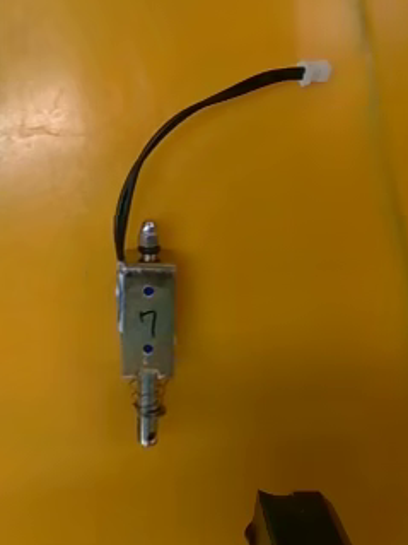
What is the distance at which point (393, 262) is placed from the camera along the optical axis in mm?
189

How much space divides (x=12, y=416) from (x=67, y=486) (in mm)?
25

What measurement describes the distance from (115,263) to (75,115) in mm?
41

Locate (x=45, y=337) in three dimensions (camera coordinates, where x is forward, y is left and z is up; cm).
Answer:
(18.4, 4.4, -1.8)

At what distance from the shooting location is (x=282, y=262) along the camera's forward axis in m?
0.186

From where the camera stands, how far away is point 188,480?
197 mm

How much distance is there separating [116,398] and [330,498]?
66 mm

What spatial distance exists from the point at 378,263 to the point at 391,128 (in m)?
0.036

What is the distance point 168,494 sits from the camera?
197 mm

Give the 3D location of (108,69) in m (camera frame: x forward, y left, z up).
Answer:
(0.171, 0.025, 0.053)

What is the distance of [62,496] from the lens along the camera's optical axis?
0.637 feet

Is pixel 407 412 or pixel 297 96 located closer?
pixel 297 96

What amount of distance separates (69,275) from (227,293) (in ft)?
0.142

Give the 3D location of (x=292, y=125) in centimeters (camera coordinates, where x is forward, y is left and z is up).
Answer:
(17.9, -2.3, 3.9)

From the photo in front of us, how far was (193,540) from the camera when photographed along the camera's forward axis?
0.200 meters

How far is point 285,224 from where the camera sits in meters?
0.184

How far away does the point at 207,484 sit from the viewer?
0.647 feet

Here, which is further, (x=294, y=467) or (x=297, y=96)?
(x=294, y=467)

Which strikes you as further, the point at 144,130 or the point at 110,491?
the point at 110,491

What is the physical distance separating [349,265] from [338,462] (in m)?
0.055

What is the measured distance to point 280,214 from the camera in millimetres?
183
